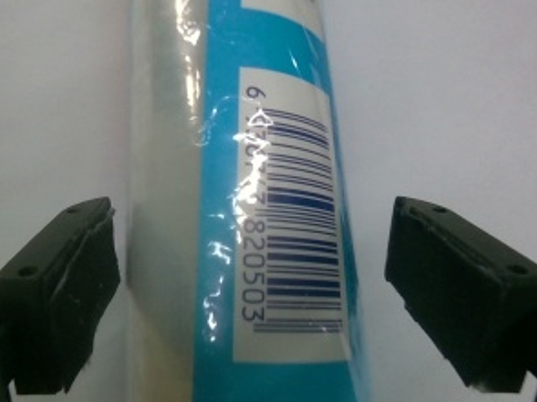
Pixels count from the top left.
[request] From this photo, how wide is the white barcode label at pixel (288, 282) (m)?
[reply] 0.021 m
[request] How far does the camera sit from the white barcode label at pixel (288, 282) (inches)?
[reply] 3.4 in
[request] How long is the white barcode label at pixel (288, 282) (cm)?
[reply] 6.6 cm
